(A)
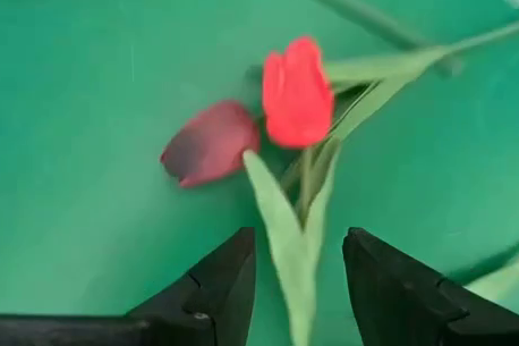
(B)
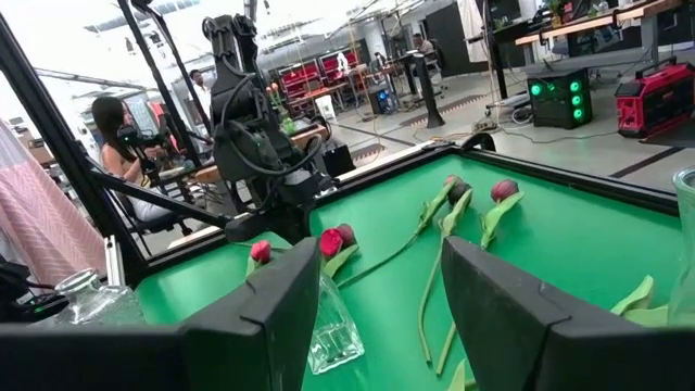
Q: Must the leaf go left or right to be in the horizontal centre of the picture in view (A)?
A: Left
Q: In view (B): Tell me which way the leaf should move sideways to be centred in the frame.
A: Left
